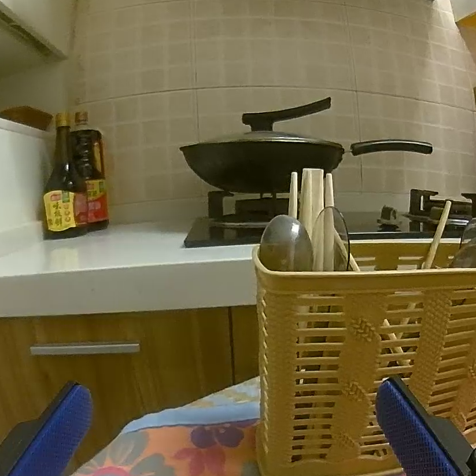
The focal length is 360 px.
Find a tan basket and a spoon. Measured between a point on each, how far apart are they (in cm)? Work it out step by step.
Tan basket: at (448, 331), depth ~ 17.4 cm
Spoon: at (284, 250), depth ~ 21.7 cm
Difference in the image plane ~ 10.2 cm
Depth difference = 21.7 - 17.4 = 4.3 cm
Straight-line distance = sqrt(difference in the image plane**2 + depth difference**2) = sqrt(10.2**2 + 4.3**2) = 11.1 cm
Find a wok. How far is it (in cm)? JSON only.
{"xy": [255, 161], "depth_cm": 55.5}
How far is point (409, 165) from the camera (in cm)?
93.9
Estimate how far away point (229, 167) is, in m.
0.575
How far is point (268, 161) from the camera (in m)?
0.555
